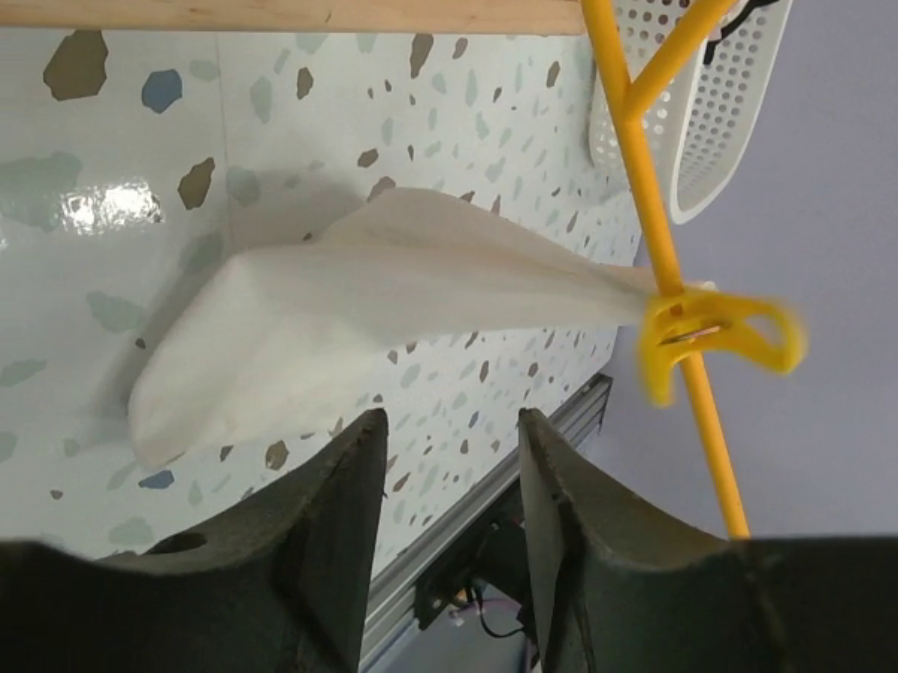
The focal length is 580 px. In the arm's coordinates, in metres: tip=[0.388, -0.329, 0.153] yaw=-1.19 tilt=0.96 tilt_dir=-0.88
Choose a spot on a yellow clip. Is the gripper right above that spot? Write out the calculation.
Yellow clip: at (697, 320)
Going straight down, the gripper lands at: (157, 260)
Gap right in the picture ≈ 0.048 m
Gap up in the picture ≈ 0.020 m, after correcting for the viewing angle (in raw pixels, the point is below the landing spot)
Picture right, in the arm's axes = (cos(yaw), sin(yaw)) = (cos(-1.19), sin(-1.19)) = (0.372, -0.928)
Picture up, in the arm's axes = (-sin(yaw), cos(yaw)) = (0.928, 0.372)
Move = gap right × picture right + gap up × picture up = 0.048 × (0.372, -0.928) + 0.020 × (0.928, 0.372) = (0.036, -0.037) m
New position = tip + move = (0.388, -0.329) + (0.036, -0.037) = (0.424, -0.366) m
Distance to move = √(0.036² + (-0.037)²) = 0.052 m
Lined up (within 0.02 m)? 0.052 ≥ 0.02, so no
